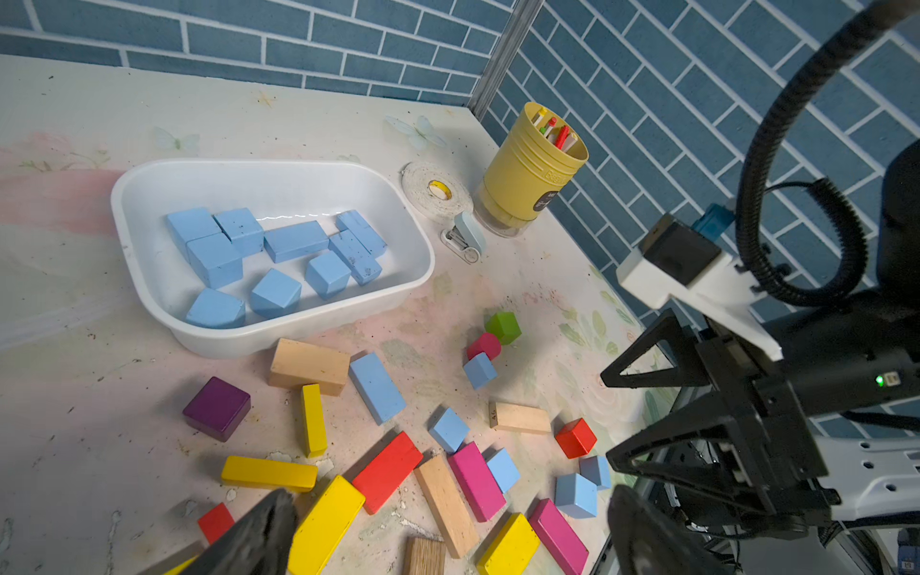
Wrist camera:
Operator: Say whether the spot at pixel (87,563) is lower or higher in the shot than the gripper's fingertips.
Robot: Lower.
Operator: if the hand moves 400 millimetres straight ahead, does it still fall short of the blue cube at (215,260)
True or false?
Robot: False.
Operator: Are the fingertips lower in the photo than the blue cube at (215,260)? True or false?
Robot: True.
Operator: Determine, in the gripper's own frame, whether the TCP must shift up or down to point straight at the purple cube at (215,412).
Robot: down
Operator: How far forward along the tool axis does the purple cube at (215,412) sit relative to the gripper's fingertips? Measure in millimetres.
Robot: 108
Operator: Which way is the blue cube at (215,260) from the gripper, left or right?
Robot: left
